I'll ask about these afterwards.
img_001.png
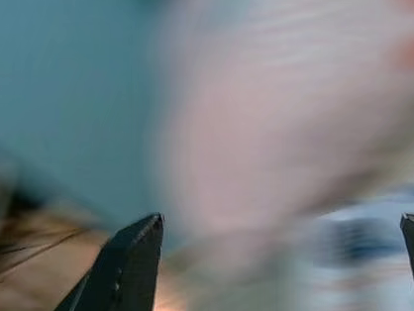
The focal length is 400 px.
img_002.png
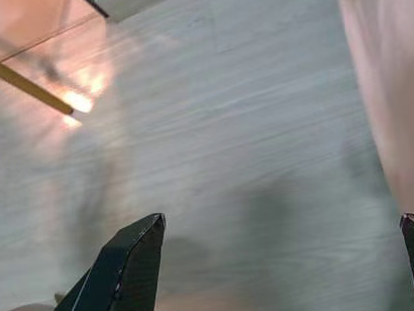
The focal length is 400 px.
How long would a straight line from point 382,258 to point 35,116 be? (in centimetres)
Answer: 76.0 cm
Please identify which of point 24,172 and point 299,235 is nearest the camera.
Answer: point 299,235
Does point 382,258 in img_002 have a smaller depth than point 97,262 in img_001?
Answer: no
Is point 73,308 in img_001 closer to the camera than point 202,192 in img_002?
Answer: yes
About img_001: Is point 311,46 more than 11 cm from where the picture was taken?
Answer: yes
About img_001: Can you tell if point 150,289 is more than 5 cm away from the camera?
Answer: yes
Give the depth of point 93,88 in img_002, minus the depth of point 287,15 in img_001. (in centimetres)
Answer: 66.5 cm
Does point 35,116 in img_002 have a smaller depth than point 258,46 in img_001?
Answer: no
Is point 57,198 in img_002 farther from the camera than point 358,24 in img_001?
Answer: yes
